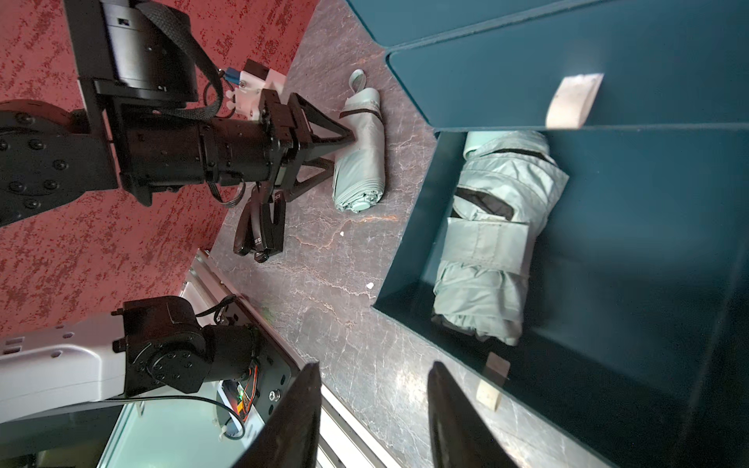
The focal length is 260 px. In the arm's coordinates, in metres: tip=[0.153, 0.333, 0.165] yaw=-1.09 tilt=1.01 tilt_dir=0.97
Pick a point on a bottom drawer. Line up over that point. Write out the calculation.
Bottom drawer: pixel (409, 226)
Going straight down, the gripper lands at: (485, 361)
Offset right in the image ≈ -0.031 m
Offset up in the image ≈ 0.095 m
Image right, in the arm's axes = (cos(yaw), sin(yaw)) = (cos(-1.09), sin(-1.09)) = (0.462, -0.887)
Image up, in the arm's axes = (-sin(yaw), cos(yaw)) = (0.887, 0.462)
Move = offset right × image right + offset up × image up = -0.031 × (0.462, -0.887) + 0.095 × (0.887, 0.462) = (0.070, 0.071) m
Target = tip + move = (0.153, 0.333) + (0.070, 0.071) = (0.223, 0.404) m
Length of the move = √(0.070² + 0.071²) = 0.100 m
Lined up before the move (within 0.02 m)? 0.100 ≥ 0.02, so no
